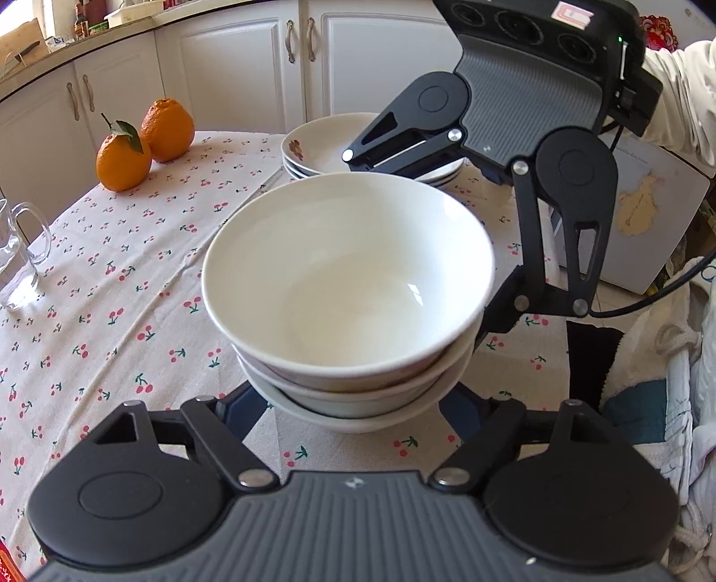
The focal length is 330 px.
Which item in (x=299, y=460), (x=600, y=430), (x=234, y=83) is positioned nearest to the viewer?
(x=600, y=430)

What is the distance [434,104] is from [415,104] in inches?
0.46

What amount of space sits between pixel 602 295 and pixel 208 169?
4.063 ft

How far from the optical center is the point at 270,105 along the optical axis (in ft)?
3.071

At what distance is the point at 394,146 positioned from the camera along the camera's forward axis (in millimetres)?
173

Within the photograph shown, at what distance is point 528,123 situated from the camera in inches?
4.95

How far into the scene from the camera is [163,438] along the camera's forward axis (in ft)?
0.269

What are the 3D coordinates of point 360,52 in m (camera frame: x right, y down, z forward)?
(0.016, -0.686, 0.737)

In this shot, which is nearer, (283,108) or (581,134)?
(581,134)

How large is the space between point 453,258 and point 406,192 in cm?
3.9

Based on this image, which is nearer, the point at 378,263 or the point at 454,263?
the point at 454,263

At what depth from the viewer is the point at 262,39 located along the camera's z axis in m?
0.750

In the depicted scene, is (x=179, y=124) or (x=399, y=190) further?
(x=179, y=124)

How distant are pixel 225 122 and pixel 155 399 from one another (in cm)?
117.1

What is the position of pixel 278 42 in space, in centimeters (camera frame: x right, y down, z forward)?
(-22.7, -76.6, 75.1)

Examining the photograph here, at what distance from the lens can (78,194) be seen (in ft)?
2.585

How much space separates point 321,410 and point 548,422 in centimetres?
7.4

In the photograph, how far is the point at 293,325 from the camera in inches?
5.53

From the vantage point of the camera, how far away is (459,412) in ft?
0.375

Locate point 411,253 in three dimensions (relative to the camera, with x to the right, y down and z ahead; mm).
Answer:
(26, -22, 151)

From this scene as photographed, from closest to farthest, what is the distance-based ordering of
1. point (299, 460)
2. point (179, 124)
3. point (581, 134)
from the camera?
point (581, 134) < point (299, 460) < point (179, 124)

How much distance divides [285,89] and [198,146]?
2.072 ft

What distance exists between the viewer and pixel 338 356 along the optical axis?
0.132 meters
